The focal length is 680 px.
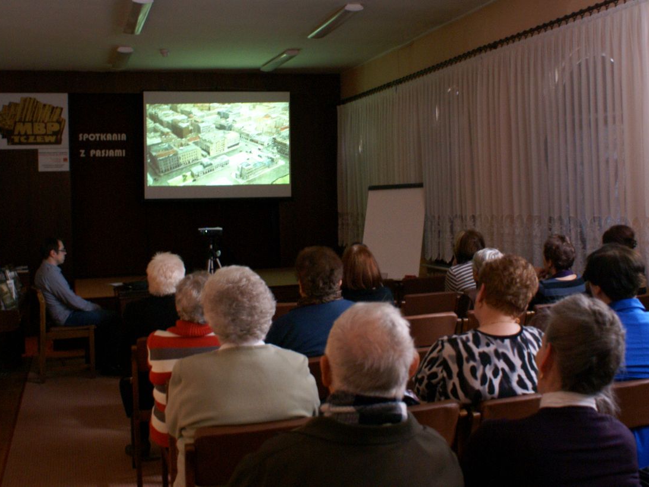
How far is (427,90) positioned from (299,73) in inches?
119

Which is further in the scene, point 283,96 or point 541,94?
point 283,96

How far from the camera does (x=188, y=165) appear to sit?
928 cm

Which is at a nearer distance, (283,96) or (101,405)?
(101,405)

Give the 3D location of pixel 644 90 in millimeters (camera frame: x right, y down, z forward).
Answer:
(2210, -1059, 4709)

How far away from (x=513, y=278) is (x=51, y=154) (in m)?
8.32

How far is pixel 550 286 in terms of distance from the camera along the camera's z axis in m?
4.10

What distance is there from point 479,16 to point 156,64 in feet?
14.7

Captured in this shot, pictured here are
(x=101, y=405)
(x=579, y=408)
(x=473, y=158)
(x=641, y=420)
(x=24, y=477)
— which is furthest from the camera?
(x=473, y=158)

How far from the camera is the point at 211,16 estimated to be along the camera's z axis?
6765 millimetres

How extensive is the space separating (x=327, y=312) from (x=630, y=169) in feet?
9.86

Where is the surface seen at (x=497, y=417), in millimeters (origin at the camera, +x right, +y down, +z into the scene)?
(494, 498, 1950)

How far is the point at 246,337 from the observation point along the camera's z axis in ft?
7.19

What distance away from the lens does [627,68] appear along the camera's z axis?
191 inches

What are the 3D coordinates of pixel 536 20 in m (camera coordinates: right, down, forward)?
(1.84, -1.93, 5.90)

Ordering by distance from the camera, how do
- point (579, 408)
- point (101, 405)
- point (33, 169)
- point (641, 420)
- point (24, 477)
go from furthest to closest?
1. point (33, 169)
2. point (101, 405)
3. point (24, 477)
4. point (641, 420)
5. point (579, 408)

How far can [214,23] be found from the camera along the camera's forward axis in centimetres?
705

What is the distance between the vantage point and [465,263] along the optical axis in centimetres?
505

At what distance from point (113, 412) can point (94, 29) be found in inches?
166

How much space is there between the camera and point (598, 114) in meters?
5.13

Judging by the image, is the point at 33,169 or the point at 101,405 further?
the point at 33,169

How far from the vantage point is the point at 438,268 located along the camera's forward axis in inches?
297

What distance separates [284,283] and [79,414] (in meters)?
3.63
